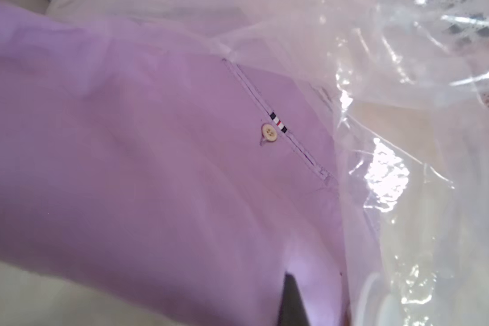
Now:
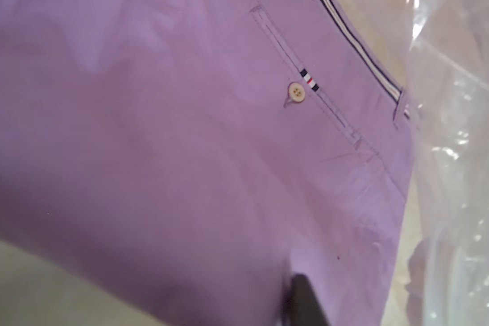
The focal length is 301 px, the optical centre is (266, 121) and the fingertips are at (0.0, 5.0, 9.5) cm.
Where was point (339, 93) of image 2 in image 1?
[304, 136]
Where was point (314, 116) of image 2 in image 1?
[287, 154]
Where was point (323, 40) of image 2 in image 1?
[284, 92]
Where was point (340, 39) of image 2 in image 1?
[300, 90]
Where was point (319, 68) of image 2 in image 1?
[285, 113]
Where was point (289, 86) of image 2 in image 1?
[262, 127]
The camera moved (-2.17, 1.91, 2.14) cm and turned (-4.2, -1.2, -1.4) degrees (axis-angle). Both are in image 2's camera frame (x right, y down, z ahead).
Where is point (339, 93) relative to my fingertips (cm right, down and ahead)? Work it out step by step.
Same point in image 1: (304, 136)
Lens distortion: small
Without the rotation = (304, 136) rotated by (4.2, 1.2, 1.4) degrees = (310, 115)
Disparity in x = 310 - 339 = -29 px
Pixels from centre = 310 - 266 = 44 px
Depth = (focal length · move right - pixels from centre · move ahead) / disparity = (301 · (-2.17) - 44 · 2.14) / (-29) = (-653.17 - 94.16) / (-29) = -747.33 / (-29) = 25.8 cm
Right of the camera ≈ 6.2 cm
Down from the camera ≈ -2.2 cm
Offset = (right, down, depth) - fingertips = (6.2, -2.2, 25.8) - (0.0, 5.0, 9.5) = (6.2, -7.2, 16.3) cm
Would the fingertips close on that exact spot? no
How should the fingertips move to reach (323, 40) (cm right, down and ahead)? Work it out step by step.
Same point in image 1: (284, 92)
Lens distortion: small, but non-square pixels can throw off triangulation
Estimated depth ≈ 26.7 cm
Right of the camera ≈ 5.0 cm
Down from the camera ≈ -6.7 cm
Offset = (right, down, depth) - fingertips = (5.0, -6.7, 26.7) - (0.0, 5.0, 9.5) = (5.0, -11.7, 17.2) cm
Would the fingertips close on that exact spot? no
